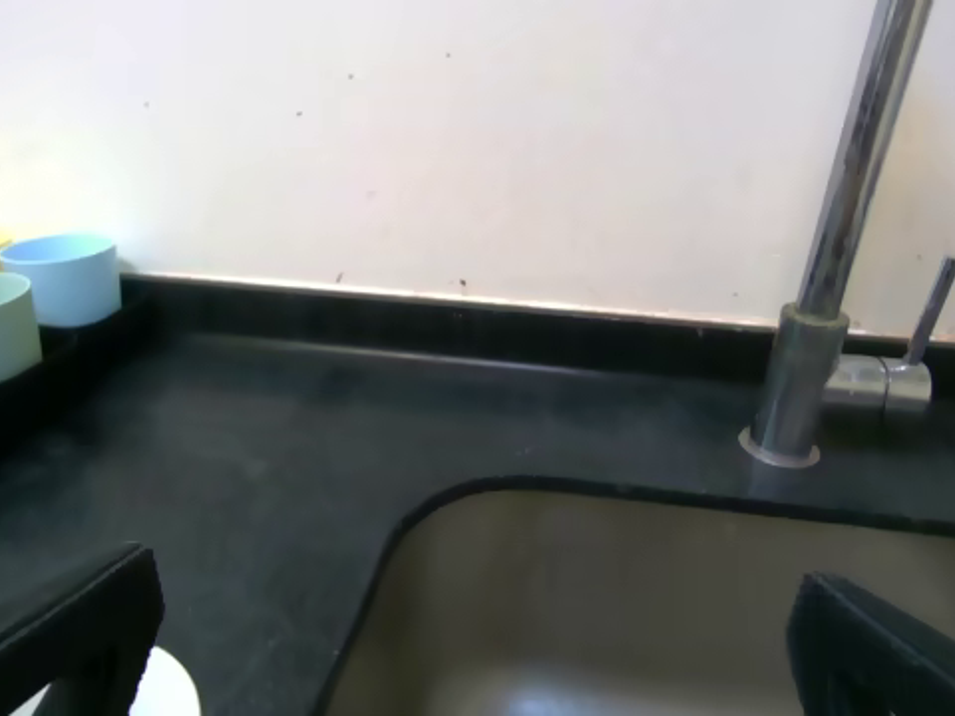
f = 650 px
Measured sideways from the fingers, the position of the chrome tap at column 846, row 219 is 18.9 cm right.
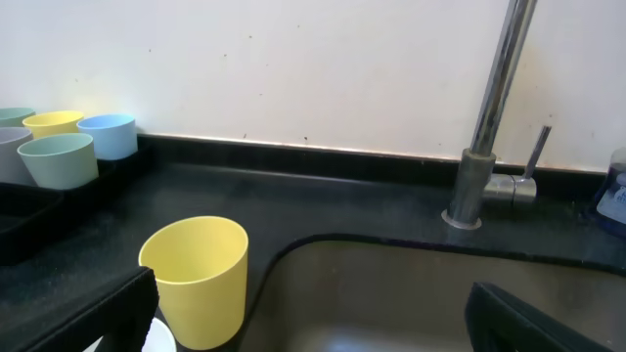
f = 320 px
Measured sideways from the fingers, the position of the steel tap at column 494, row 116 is 19.1 cm right.
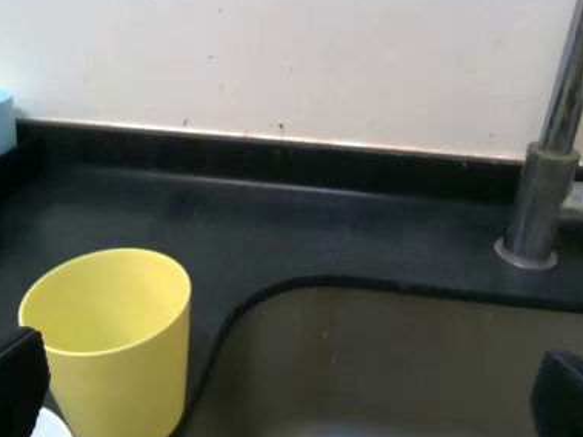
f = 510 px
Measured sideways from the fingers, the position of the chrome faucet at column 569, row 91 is 18.7 cm right.
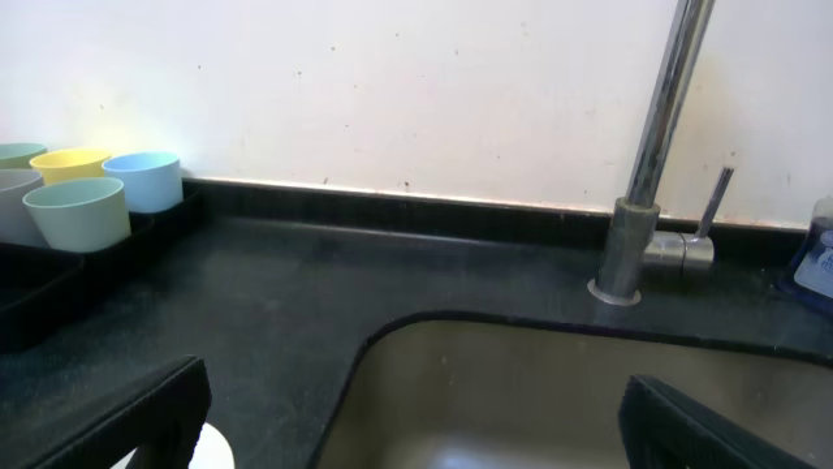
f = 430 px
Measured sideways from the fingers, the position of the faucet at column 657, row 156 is 19.1 cm right.
